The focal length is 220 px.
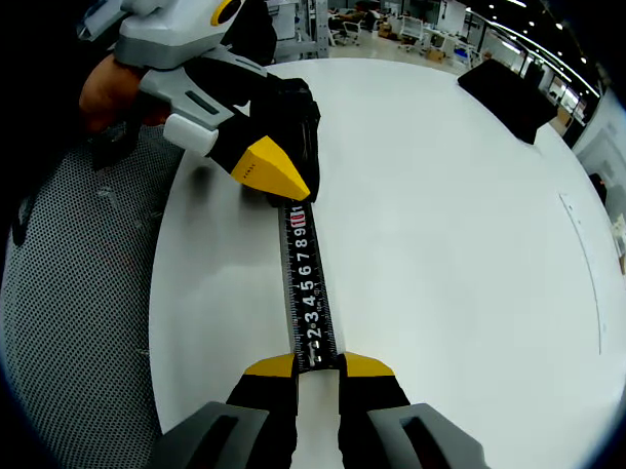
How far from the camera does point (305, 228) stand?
0.147 meters

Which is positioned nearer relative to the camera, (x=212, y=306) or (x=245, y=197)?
(x=212, y=306)

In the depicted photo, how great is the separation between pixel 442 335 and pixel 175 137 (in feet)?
0.710

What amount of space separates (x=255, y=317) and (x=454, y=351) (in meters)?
0.144

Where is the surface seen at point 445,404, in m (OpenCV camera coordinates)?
(0.093, 0.119, 0.096)

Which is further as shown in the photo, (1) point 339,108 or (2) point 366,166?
(1) point 339,108

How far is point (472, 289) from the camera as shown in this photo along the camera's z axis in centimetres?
13.3

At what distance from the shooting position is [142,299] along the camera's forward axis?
15.5 centimetres

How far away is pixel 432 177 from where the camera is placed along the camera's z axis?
18.4 centimetres

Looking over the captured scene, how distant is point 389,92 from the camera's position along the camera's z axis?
0.876 ft

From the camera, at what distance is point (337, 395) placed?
109mm

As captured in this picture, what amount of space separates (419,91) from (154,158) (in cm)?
41.0

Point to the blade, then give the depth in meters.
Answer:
[304, 283], 0.124 meters

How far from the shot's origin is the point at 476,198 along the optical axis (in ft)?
0.565

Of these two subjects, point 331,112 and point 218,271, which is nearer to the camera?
point 218,271

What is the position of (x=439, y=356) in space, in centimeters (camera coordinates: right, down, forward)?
(8.7, 8.3, 11.4)

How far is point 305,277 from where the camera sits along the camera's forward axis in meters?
0.127

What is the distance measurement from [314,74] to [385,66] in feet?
0.536
